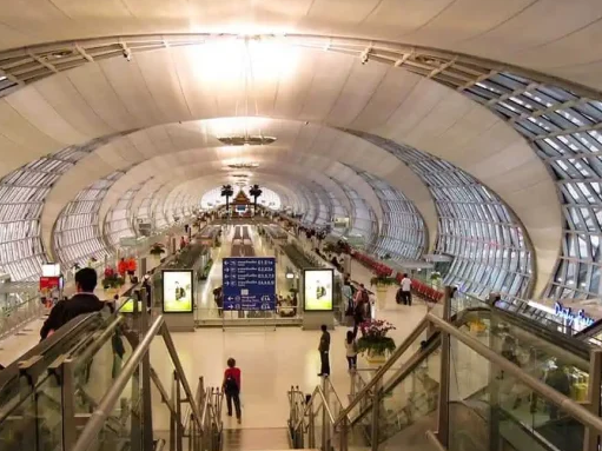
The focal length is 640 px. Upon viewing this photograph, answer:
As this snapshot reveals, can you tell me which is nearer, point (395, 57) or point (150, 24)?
point (150, 24)

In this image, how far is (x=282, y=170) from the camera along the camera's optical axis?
245 feet

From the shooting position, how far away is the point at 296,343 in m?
17.7

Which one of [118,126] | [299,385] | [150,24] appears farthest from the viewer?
[118,126]

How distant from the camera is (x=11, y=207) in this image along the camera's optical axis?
4145 centimetres

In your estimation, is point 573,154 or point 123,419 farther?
point 573,154

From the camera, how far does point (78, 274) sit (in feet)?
21.1

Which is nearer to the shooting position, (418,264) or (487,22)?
(487,22)

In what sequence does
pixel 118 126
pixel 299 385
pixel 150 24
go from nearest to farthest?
pixel 299 385 → pixel 150 24 → pixel 118 126

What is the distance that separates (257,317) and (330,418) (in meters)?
11.1

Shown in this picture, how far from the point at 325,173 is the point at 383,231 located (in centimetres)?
856

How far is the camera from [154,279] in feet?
60.5

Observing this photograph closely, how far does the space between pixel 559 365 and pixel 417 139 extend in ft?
90.3

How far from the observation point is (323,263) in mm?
22488

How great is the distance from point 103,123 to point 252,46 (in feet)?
31.8

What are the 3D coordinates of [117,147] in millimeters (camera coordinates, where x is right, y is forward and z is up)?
(-12001, 41531, 5075)

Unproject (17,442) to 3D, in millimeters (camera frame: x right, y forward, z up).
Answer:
(-1005, 2243, -767)

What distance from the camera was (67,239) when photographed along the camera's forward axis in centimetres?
5434

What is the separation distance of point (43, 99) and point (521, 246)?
82.9 feet

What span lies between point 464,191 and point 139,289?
119 feet

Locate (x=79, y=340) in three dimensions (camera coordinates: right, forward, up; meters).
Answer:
(-1.14, 3.28, -0.60)

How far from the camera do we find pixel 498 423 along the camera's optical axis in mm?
3678

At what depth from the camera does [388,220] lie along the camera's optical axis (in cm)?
6260
